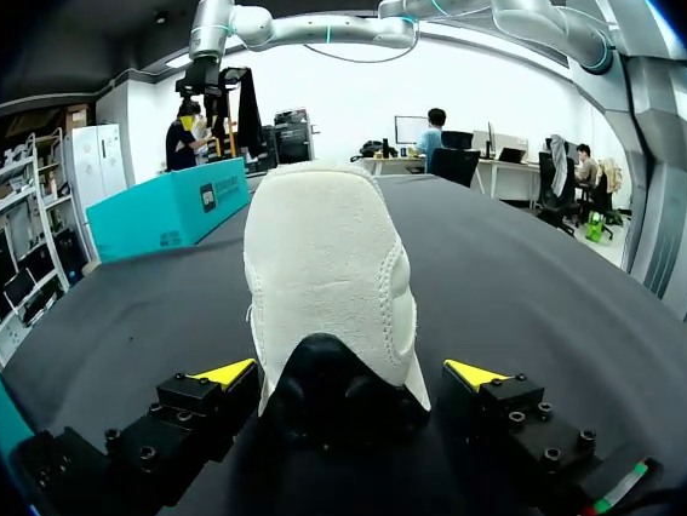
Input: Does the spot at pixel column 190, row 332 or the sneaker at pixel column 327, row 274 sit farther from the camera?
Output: The spot at pixel column 190, row 332, I'd say.
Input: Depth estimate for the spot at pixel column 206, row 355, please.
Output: The spot at pixel column 206, row 355 sits about 16.3 cm away.
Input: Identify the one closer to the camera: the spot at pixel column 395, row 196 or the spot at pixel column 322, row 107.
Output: That's the spot at pixel column 395, row 196.
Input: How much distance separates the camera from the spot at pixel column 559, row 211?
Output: I'd say 191.9 cm.
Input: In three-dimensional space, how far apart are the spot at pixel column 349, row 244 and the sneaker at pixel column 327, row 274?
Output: I get 1.2 cm.
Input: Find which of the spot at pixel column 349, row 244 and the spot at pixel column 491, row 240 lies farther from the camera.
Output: The farther one is the spot at pixel column 491, row 240.
